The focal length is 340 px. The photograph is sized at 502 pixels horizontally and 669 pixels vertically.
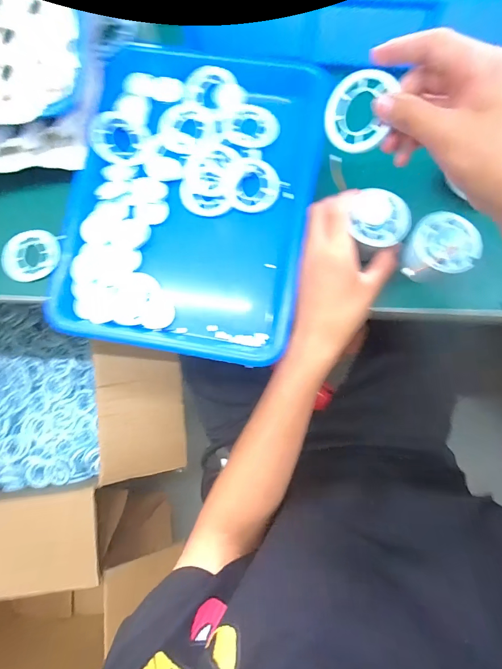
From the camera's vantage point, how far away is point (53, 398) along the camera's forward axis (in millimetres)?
815

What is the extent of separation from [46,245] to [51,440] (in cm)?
61.0

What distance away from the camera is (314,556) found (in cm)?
28.3

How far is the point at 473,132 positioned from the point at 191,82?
1.041ft

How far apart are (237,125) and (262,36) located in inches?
3.80

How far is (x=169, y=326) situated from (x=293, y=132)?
0.257 m

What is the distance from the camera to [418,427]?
546 millimetres

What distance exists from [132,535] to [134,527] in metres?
0.036

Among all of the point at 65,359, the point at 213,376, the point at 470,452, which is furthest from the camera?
the point at 470,452

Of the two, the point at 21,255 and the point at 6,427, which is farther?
the point at 6,427

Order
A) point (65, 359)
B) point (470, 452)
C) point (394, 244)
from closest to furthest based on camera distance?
point (394, 244) < point (65, 359) < point (470, 452)

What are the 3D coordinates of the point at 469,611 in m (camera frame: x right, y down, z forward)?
(0.139, 0.177, 0.214)

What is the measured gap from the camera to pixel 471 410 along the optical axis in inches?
42.46

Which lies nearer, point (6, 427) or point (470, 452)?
point (6, 427)

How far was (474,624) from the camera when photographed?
20.5cm

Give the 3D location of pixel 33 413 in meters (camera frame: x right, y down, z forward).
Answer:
(-0.530, 0.192, 0.817)

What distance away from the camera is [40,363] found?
2.666 ft

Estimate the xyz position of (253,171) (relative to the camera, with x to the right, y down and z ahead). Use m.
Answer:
(0.003, -0.179, 0.367)

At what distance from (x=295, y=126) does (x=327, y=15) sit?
9.9 cm

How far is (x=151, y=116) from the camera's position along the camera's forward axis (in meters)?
0.385

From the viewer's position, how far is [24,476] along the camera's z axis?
2.577 ft

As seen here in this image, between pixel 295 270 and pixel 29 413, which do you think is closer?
pixel 295 270

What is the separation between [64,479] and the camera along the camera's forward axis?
0.778 m
